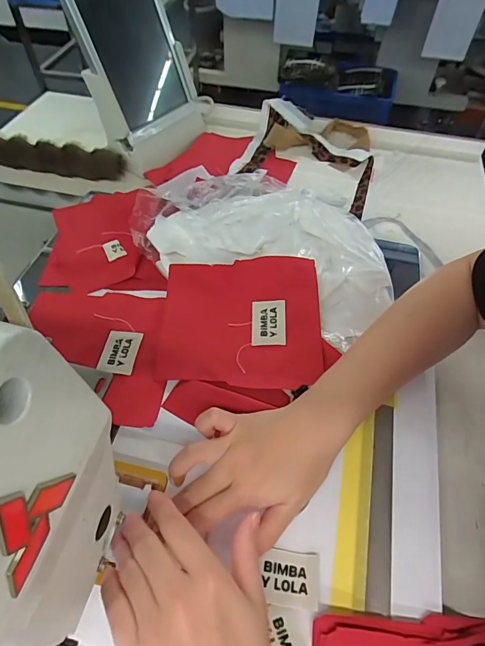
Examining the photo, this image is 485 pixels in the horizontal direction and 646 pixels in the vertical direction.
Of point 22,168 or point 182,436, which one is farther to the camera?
point 22,168

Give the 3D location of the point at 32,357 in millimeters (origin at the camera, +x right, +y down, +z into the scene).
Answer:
(-65, 11, 124)

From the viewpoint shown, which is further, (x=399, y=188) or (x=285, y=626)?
(x=399, y=188)

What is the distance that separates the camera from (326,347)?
0.41 m

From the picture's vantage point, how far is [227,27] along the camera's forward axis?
1.86 metres

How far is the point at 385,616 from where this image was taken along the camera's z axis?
281 mm

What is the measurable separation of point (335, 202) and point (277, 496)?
0.39 meters

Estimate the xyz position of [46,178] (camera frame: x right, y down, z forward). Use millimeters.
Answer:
(-296, -218, 607)

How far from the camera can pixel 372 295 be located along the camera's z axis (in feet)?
1.47

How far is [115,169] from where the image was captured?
591 mm

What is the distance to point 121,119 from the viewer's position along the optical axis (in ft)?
1.84

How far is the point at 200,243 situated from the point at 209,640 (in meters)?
0.36

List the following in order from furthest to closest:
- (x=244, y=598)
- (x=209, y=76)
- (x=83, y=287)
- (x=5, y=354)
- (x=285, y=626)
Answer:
(x=209, y=76)
(x=83, y=287)
(x=285, y=626)
(x=244, y=598)
(x=5, y=354)

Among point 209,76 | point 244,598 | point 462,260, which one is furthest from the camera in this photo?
point 209,76

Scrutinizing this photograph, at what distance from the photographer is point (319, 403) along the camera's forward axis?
32.5 centimetres

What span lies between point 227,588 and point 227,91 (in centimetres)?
265.9

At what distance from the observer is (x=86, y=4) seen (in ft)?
1.53

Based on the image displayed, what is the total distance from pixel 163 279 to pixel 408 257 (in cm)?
30.5

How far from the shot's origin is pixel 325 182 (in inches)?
24.95

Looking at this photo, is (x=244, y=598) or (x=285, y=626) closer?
(x=244, y=598)

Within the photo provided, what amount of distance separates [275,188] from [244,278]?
146mm

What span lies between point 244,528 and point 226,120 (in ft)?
2.21

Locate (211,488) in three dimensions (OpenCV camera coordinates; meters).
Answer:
(-0.023, 0.123, 0.300)
